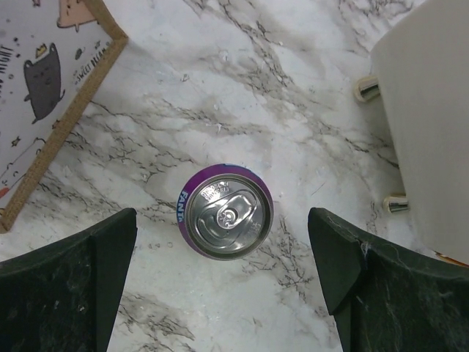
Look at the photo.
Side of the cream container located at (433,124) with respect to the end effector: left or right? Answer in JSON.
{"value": "right"}
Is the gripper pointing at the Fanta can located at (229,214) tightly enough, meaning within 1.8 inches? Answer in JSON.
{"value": true}
